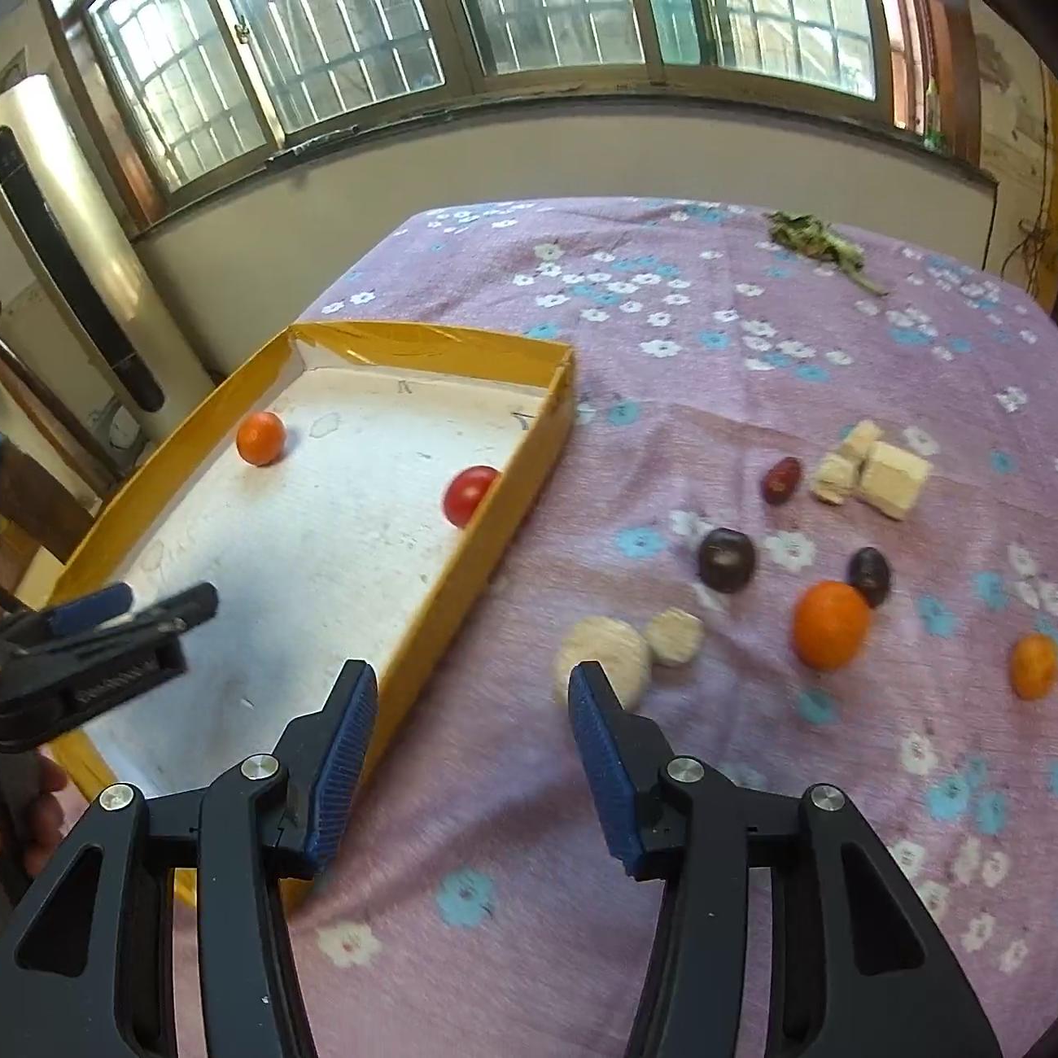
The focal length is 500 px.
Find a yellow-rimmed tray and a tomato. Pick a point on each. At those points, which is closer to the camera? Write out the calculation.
Yellow-rimmed tray: at (332, 556), depth ≈ 25.2 cm
Tomato: at (472, 483), depth ≈ 22.7 cm
Compare the depths: 22.7 < 25.2
Answer: tomato
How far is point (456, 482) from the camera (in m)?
0.232
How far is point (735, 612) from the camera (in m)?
0.186
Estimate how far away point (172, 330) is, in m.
1.516
